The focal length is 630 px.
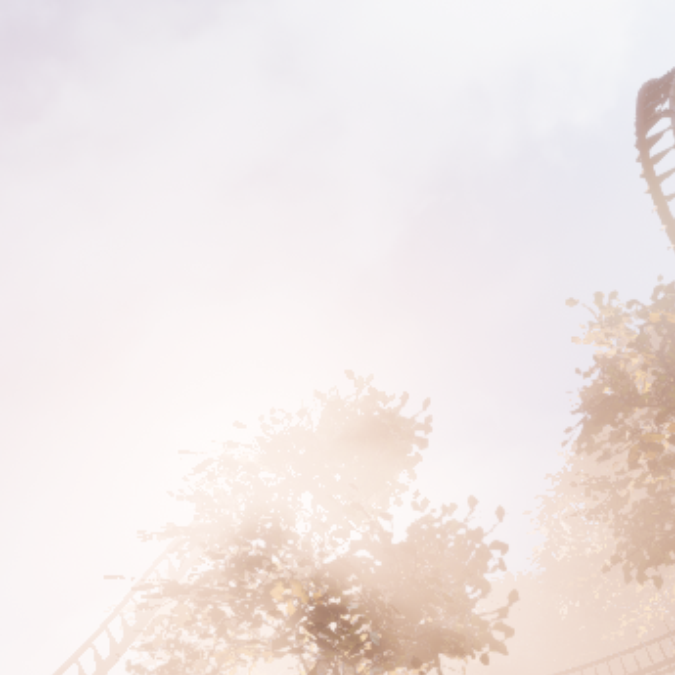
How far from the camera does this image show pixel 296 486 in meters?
20.8

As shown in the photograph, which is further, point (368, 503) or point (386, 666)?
point (368, 503)

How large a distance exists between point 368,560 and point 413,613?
1.93m

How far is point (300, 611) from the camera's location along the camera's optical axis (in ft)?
61.0

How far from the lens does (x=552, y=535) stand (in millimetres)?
59250

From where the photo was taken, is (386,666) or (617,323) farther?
(617,323)

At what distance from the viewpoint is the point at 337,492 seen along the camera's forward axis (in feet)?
69.9

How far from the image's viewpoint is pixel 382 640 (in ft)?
57.6

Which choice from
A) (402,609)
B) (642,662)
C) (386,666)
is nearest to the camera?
(402,609)

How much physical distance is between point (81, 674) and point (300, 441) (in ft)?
50.7

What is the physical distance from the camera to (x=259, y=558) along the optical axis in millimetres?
16943

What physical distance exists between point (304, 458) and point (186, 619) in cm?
536

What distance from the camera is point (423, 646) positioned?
1944cm

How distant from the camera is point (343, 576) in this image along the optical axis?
17502 mm

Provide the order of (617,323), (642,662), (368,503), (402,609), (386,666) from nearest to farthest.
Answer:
(402,609)
(386,666)
(368,503)
(617,323)
(642,662)

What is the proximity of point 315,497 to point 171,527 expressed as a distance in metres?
5.38

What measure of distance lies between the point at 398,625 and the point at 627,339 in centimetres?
2383

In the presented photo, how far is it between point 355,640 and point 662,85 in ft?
82.0

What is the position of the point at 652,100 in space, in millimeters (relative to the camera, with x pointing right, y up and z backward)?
(13348, 10026, -24420)

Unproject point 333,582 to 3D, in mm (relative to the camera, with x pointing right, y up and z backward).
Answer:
(26, -6680, -17537)

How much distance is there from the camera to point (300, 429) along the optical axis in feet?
72.7

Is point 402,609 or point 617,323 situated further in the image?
point 617,323

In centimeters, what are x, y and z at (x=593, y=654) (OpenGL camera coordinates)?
(3211, -3963, -7472)
